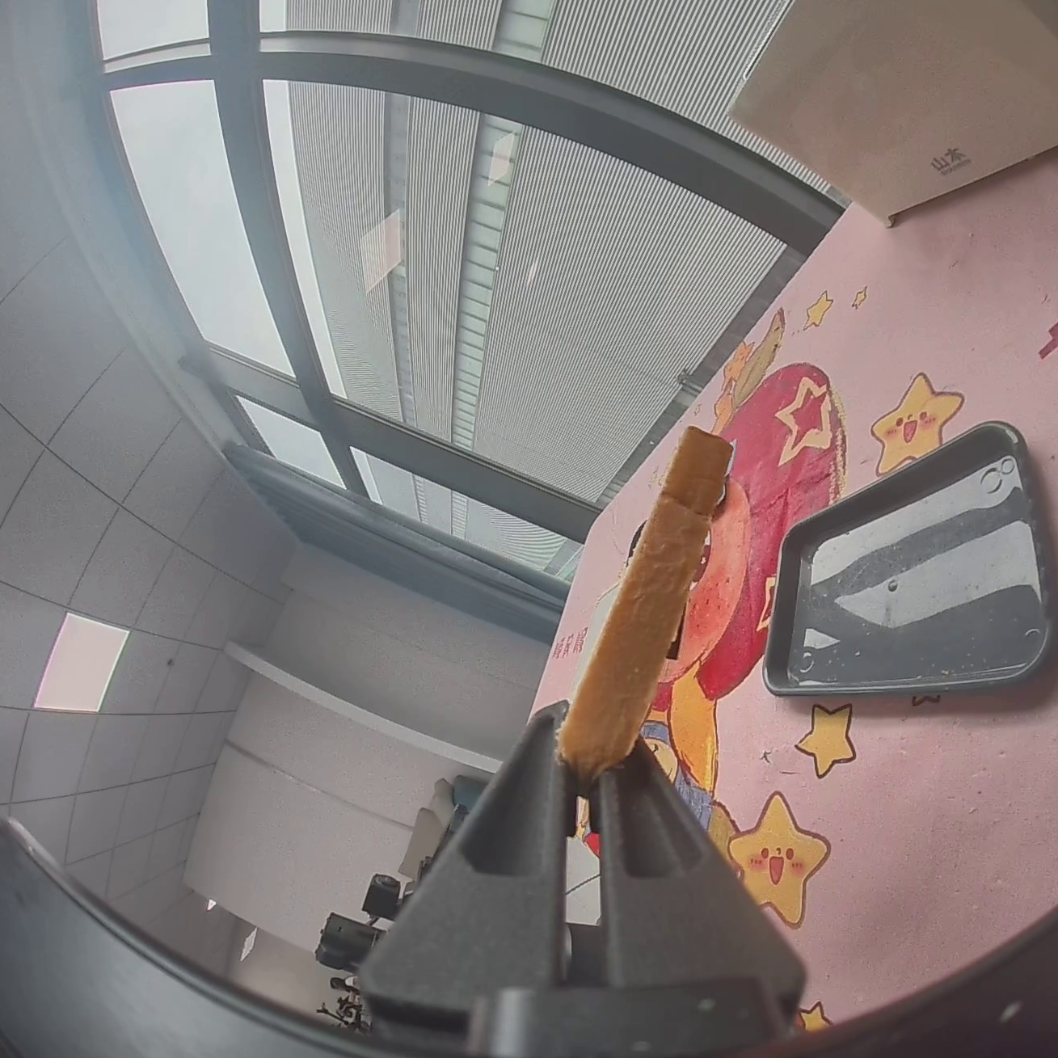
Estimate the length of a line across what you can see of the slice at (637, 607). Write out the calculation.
True span ≈ 1.2 cm
Endpoints: (615, 598), (678, 625)
Span in pixels = √((678 - 615)² + (625 - 598)²) = 69 px
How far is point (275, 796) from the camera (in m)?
2.695
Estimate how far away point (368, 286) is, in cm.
108.4
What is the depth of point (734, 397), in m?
0.481
